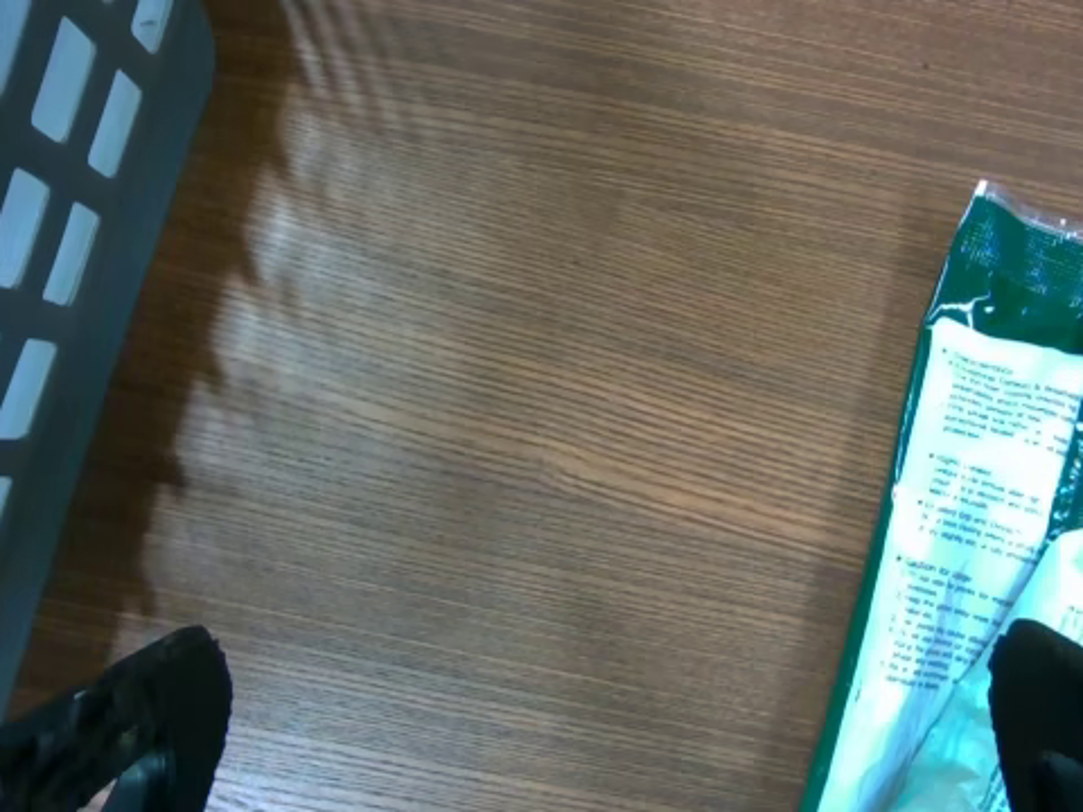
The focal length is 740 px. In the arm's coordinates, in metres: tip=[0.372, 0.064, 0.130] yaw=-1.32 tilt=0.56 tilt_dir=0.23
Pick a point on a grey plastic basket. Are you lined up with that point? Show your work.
Grey plastic basket: pixel (46, 89)
Where the gripper would land: (602, 557)
Offset right in the image ≈ -0.127 m
Offset up in the image ≈ 0.112 m
Image right, in the arm's axes = (cos(yaw), sin(yaw)) = (cos(-1.32), sin(-1.32)) = (0.248, -0.969)
Image up, in the arm's axes = (-sin(yaw), cos(yaw)) = (0.969, 0.248)
Move = offset right × image right + offset up × image up = -0.127 × (0.248, -0.969) + 0.112 × (0.969, 0.248) = (0.077, 0.151) m
Target = tip + move = (0.372, 0.064) + (0.077, 0.151) = (0.449, 0.215) m
Distance to move = √(0.077² + 0.151²) = 0.169 m
Lined up (within 0.02 m)? 0.169 ≥ 0.02, so no
